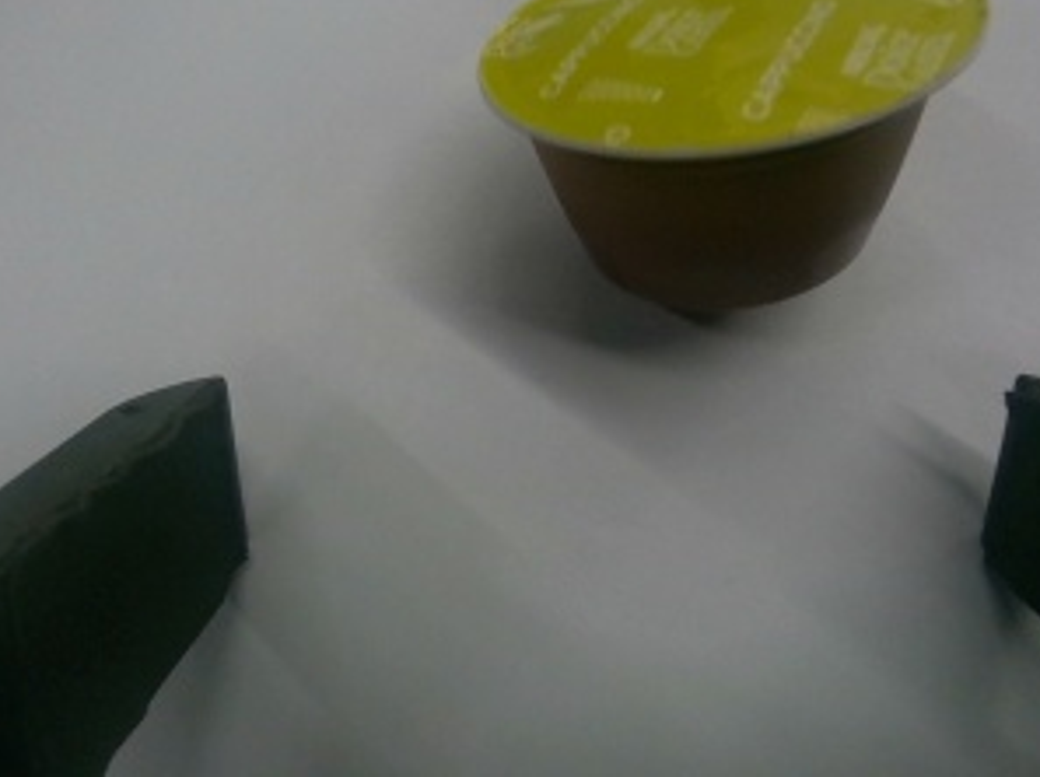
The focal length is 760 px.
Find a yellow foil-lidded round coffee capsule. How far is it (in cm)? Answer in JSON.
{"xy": [723, 47], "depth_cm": 7.7}
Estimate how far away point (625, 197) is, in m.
0.078
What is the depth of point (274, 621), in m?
0.093
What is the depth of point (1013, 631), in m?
0.092
